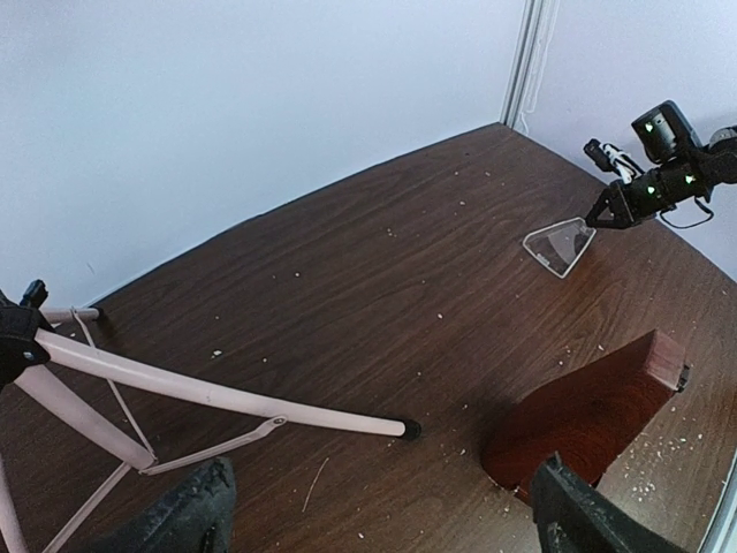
| the point at x=539, y=199 depth (from camera) (cm) | 60.8 |
| camera depth of the point at x=323, y=187 (cm) | 59.4 |
| shallower of the point at x=538, y=182 and the point at x=75, y=149 | point at x=75, y=149 |
| depth at the point at x=582, y=22 (cm) | 57.3 |
| the point at x=582, y=22 ↔ the point at x=323, y=187 distance (cm) | 61.6 |
| camera proximity the point at x=545, y=348 vs the point at x=399, y=437 | point at x=399, y=437 |
